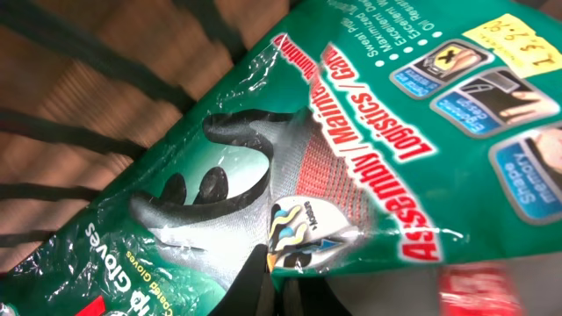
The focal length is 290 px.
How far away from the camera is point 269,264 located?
7.6 centimetres
